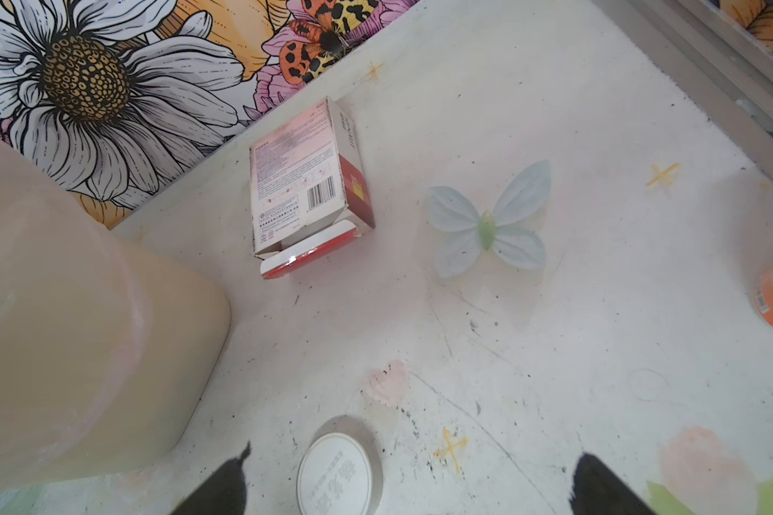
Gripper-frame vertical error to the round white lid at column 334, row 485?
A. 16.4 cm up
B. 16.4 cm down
B
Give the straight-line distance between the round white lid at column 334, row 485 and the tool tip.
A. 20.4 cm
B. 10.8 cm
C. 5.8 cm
A
